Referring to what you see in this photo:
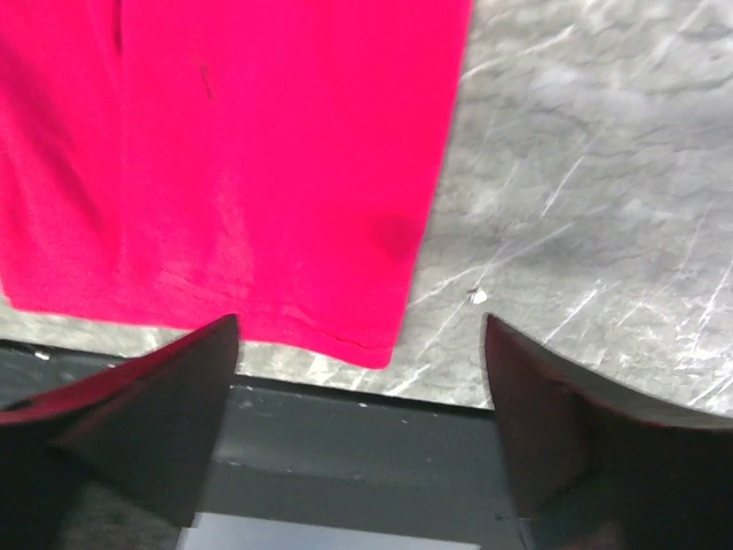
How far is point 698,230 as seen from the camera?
0.206 meters

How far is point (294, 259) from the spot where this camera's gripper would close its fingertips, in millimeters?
74

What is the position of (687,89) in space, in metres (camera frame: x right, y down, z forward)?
(0.125, -0.073, 0.178)

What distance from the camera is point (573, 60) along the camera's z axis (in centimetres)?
17.4

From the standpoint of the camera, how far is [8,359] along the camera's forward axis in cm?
25.2

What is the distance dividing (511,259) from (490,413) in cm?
10.0

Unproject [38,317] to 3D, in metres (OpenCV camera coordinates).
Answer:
(-0.182, 0.024, 0.240)

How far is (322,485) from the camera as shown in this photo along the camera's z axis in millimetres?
290

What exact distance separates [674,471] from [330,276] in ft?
0.562

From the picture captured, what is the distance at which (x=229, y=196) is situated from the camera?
0.198m

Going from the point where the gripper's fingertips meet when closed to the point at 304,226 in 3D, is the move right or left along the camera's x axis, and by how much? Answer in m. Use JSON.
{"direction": "left", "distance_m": 0.027}

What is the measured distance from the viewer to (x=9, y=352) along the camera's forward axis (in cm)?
25.0

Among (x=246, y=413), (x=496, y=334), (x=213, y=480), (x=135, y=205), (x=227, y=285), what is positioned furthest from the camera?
(x=213, y=480)

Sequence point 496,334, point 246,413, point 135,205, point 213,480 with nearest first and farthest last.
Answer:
point 496,334
point 135,205
point 246,413
point 213,480

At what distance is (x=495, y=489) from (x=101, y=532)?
10.26 inches

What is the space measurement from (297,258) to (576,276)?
13.5 centimetres

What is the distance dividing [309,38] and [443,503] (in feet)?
0.919

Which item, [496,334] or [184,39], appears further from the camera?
[184,39]

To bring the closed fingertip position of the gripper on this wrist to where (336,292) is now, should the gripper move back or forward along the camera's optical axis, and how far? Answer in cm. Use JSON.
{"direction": "forward", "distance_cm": 6.7}

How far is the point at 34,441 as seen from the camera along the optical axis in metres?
0.062

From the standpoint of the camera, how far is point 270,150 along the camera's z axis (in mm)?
189

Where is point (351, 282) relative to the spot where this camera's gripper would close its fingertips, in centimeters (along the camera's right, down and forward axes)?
(-0.6, -1.4, 6.5)

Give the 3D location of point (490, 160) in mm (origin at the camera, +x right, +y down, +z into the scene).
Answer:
(50, -48, 194)

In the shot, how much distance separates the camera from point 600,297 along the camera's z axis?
22.4 cm

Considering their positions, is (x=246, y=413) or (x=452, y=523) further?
(x=452, y=523)

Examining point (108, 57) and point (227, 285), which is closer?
point (108, 57)

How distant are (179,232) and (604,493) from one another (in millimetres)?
191
